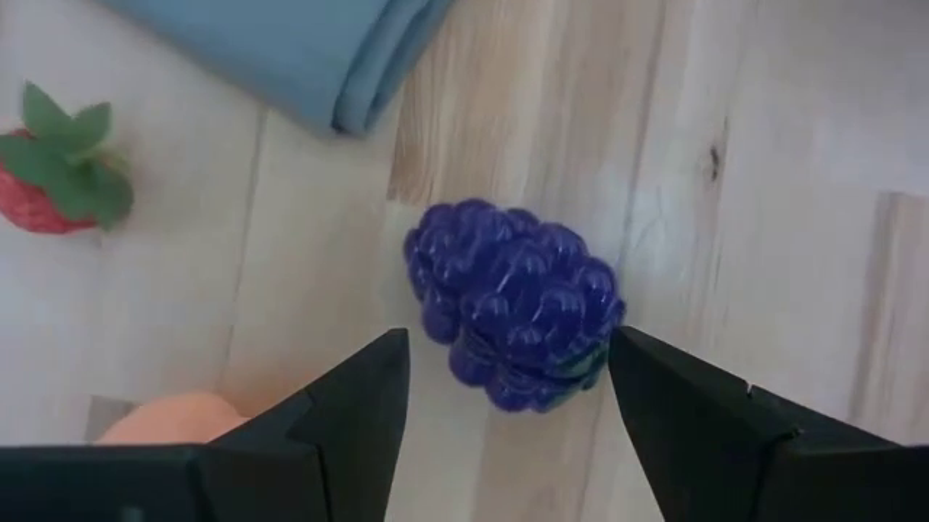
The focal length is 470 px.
Question: If you convert top-origin pixel y to y-up coordinates using y' = height - y, which has the smaller y', the purple grapes near <516, 306> or the nearby peach?
Answer: The nearby peach

Question: To slide the purple grapes near <516, 306> horizontally in the image until it touches the nearby peach, which way does the purple grapes near <516, 306> move, left or right?
Answer: Left

Question: Gust hitting the nearby peach on its outward-facing side: would it move right or left in the photo?
Answer: Right

Question: Scanning the photo bottom row first and moving up, which gets encountered later, the purple grapes near <516, 306> or the nearby peach?
Answer: The purple grapes

